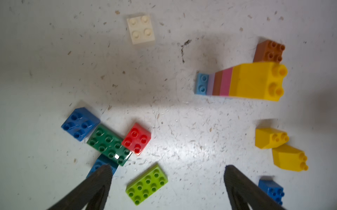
- How wide is the white brick at (140, 29), for grasping purposes?
A) 16.4 cm
B) 9.5 cm
C) 3.2 cm
D) 5.5 cm
- C) 3.2 cm
- Which is at less depth: the lime brick at (146, 184) or the white brick at (140, 29)?
A) the lime brick
B) the white brick
- B) the white brick
- Between the white brick at (140, 29) and the lime brick at (146, 184), how far is it?
A) 11.0 cm
B) 21.3 cm
C) 5.6 cm
- B) 21.3 cm
